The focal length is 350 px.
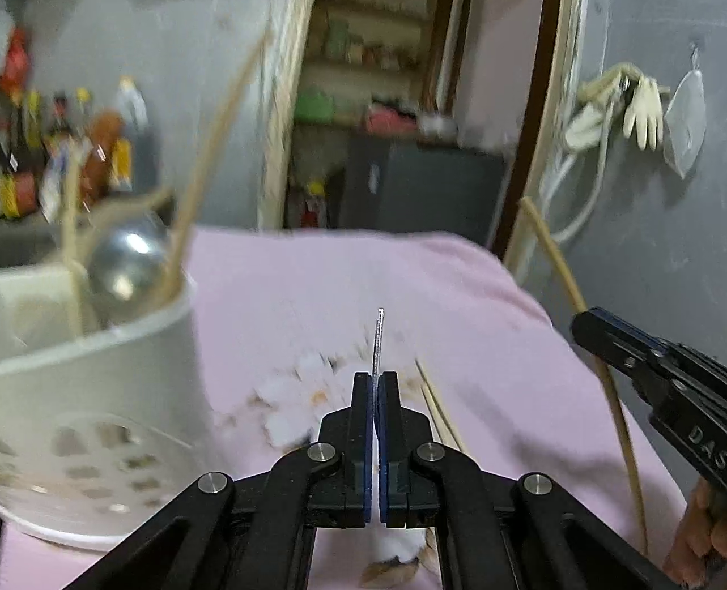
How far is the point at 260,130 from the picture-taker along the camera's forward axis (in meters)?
0.667

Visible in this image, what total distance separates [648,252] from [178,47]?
1.160 m

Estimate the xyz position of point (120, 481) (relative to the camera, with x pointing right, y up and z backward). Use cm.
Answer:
(-9.4, -7.1, -9.5)

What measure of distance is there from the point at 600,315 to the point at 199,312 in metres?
0.318

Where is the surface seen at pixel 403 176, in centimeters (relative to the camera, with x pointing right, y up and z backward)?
(13.6, 40.5, -113.7)

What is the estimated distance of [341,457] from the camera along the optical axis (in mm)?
79

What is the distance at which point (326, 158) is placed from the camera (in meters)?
1.959

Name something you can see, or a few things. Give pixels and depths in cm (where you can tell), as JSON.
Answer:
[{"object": "metal ladle", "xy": [124, 264]}, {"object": "pink blanket", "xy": [282, 296], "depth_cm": 35.1}, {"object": "white utensil holder", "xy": [62, 394]}, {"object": "fork", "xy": [379, 334]}]

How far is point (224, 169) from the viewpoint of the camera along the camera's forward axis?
687 mm

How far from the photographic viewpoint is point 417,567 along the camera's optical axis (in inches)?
5.42

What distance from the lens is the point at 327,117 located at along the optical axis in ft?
5.605

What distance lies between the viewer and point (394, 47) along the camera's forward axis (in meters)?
1.694

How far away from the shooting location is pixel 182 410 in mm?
109

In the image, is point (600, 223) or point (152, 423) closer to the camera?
point (152, 423)

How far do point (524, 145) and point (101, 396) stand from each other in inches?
43.18

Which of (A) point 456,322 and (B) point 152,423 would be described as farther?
(A) point 456,322

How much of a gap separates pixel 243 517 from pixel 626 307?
3.064 feet

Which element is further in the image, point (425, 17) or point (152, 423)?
point (425, 17)
